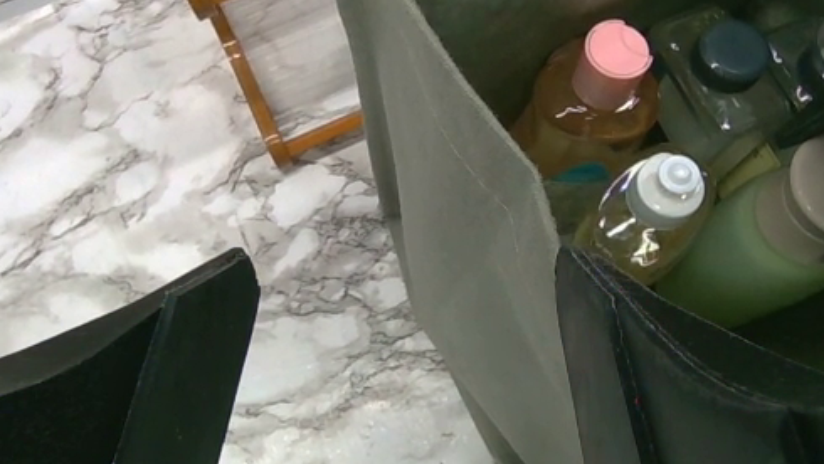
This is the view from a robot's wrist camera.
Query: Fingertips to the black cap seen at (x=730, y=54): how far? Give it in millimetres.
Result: 236
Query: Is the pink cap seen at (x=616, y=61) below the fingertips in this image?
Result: no
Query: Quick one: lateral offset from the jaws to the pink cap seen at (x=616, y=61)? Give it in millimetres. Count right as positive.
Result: 87
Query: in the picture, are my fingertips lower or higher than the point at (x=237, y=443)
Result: higher
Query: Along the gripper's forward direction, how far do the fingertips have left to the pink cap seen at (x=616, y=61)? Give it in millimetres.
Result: 143
